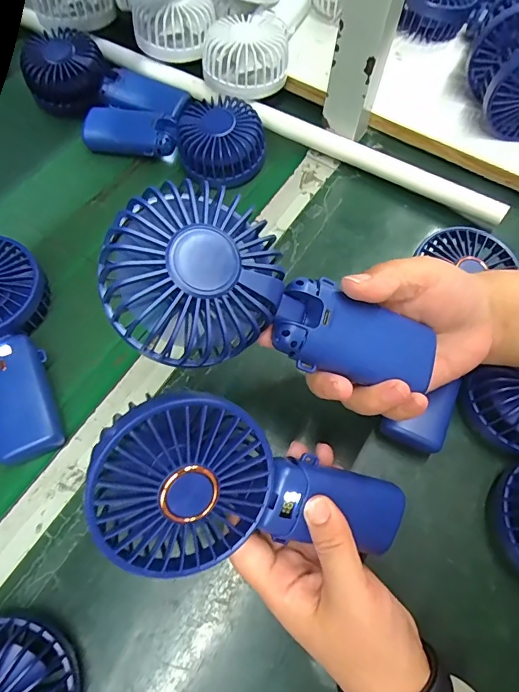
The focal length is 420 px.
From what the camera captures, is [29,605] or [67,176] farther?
[67,176]

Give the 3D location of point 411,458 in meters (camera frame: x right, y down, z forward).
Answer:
(0.115, 0.085, 0.318)

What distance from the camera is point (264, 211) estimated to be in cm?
41.3

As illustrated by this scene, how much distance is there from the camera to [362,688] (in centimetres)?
21.1

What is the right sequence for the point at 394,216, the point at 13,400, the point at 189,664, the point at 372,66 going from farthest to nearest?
the point at 394,216, the point at 372,66, the point at 13,400, the point at 189,664

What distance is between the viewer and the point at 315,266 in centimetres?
38.1

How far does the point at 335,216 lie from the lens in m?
0.403

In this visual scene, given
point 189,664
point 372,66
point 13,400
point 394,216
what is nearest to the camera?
point 189,664

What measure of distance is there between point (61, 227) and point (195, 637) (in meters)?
0.366

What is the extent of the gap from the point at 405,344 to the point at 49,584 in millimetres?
272

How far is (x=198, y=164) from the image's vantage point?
409 millimetres

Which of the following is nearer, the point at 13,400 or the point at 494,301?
the point at 494,301

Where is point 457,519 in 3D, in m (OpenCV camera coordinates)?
(0.144, 0.126, 0.306)

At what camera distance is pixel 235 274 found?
7.58 inches

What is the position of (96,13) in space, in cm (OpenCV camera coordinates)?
(-17.6, -36.0, 45.6)

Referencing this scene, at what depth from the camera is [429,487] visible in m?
0.312

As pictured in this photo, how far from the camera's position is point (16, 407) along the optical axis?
304 mm

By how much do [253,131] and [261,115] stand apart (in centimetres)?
4.8

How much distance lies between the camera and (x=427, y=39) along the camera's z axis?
1.584ft

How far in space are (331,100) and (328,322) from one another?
285mm

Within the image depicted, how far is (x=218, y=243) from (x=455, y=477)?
0.252 meters

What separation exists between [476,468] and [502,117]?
0.331 metres

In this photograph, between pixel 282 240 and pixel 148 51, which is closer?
pixel 282 240
